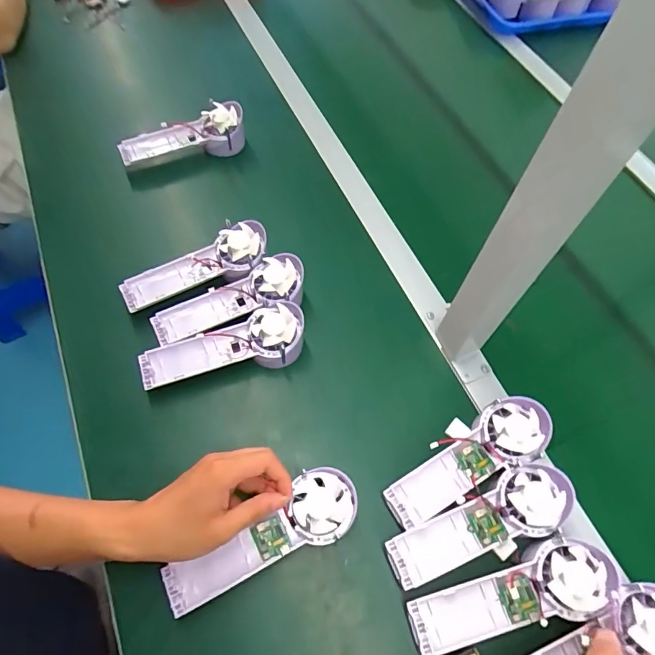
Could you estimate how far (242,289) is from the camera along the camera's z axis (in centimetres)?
52.6

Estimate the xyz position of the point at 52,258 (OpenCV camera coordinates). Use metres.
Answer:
(-0.378, -0.095, 0.636)

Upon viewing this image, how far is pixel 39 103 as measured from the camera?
2.074 ft

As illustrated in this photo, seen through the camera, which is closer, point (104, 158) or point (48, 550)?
point (48, 550)

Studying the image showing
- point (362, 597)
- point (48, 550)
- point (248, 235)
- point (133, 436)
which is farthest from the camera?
point (248, 235)

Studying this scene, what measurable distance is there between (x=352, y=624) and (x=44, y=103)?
0.735 metres

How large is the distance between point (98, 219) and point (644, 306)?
2.637 ft

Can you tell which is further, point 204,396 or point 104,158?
point 104,158

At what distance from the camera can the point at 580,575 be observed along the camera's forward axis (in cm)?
39.1

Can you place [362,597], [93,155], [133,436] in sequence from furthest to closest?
[93,155] → [133,436] → [362,597]

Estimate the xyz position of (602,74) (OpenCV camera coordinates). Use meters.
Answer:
(0.157, -0.144, 0.263)

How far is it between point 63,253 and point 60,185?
0.305 ft

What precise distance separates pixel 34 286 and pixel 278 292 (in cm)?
95.5

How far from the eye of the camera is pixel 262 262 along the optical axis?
53.3cm

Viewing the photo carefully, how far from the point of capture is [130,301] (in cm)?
50.9

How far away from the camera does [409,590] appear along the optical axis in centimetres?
39.9

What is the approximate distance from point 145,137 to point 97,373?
320mm

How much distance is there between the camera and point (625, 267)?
0.672 m

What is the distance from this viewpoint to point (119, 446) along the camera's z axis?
48.3cm

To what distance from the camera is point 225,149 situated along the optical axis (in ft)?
2.137

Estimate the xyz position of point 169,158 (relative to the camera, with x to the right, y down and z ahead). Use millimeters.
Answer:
(-219, -234, 640)

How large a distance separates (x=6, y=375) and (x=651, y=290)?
4.907ft

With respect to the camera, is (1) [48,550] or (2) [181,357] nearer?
(1) [48,550]
